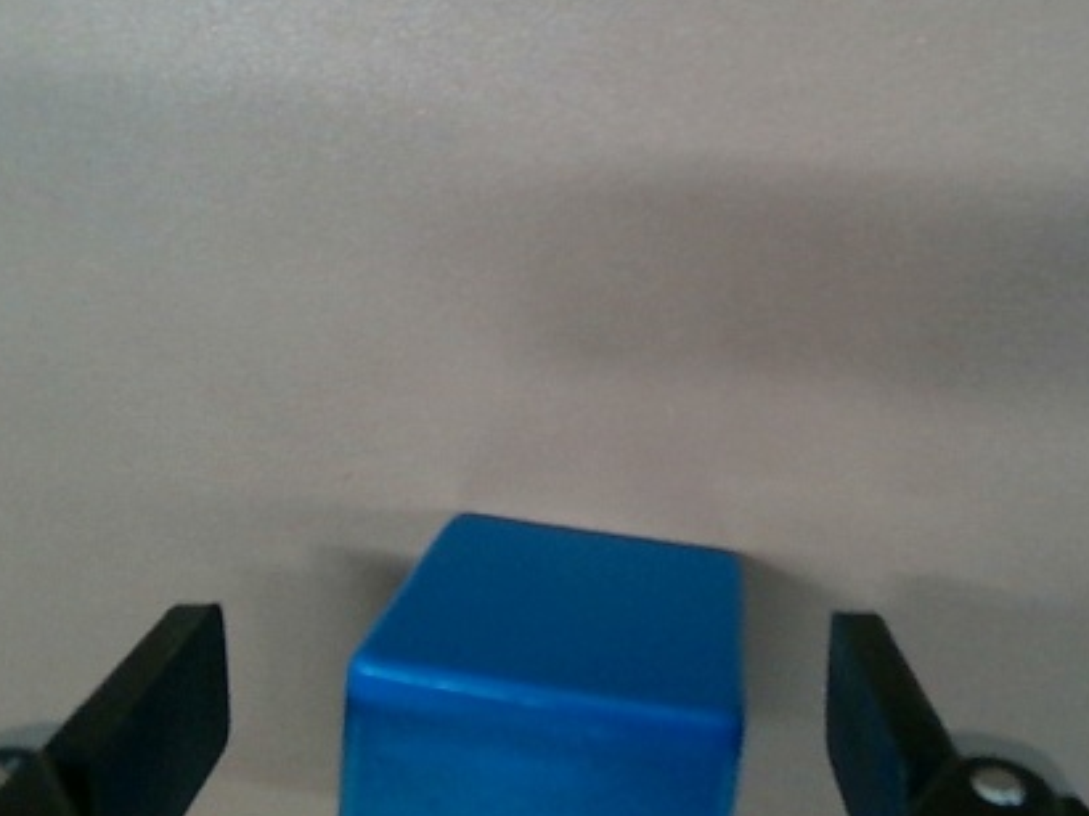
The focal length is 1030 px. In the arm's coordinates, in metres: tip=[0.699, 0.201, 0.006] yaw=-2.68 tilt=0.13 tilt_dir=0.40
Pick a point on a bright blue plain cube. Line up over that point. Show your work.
Bright blue plain cube: at (544, 708)
Going straight down, the gripper lands at: (538, 636)
Error right in the picture ≈ 0.008 m
Error up in the picture ≈ 0.009 m, ignoring height (the point only appears below the landing spot because of the viewpoint)
Picture right, in the arm's axes = (cos(yaw), sin(yaw)) = (cos(-2.68), sin(-2.68)) = (-0.895, -0.445)
Picture up, in the arm's axes = (-sin(yaw), cos(yaw)) = (0.445, -0.895)
Move = error right * picture right + error up * picture up = 0.008 * (-0.895, -0.445) + 0.009 * (0.445, -0.895) = (-0.003, -0.012) m
New position = tip + move = (0.699, 0.201) + (-0.003, -0.012) = (0.696, 0.189) m
Length of the move = sqrt((-0.003)^2 + (-0.012)^2) = 0.012 m
Lined up before the move (within 0.02 m)? 0.012 < 0.02, so yes
